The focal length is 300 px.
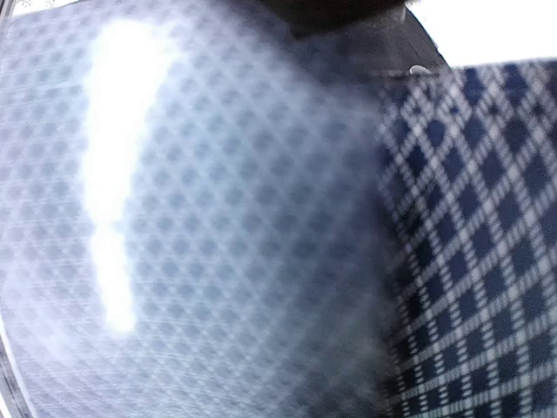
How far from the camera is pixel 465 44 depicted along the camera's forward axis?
1.357 ft

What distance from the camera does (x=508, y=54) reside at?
13.69 inches

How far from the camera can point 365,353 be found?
0.095ft

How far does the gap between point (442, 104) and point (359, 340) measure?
24 mm

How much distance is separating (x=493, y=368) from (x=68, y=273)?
0.04 metres

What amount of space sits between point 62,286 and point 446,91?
1.83 inches

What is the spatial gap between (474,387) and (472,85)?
24 mm

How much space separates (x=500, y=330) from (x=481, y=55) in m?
0.58

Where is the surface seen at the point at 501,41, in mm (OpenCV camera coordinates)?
(375, -280, 349)

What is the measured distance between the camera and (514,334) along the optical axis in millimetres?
14

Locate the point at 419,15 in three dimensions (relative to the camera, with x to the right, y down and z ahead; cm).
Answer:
(26.0, -35.9, 43.3)

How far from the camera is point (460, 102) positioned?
1.9cm

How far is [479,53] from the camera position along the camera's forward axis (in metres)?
0.40

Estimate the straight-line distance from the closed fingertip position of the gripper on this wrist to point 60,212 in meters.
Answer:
0.09

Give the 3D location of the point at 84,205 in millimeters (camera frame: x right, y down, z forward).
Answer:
(-22, 0, 28)

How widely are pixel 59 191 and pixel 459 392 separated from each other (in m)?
0.05

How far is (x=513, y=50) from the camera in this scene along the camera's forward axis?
1.107ft

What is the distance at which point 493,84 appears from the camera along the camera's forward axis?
0.051 feet
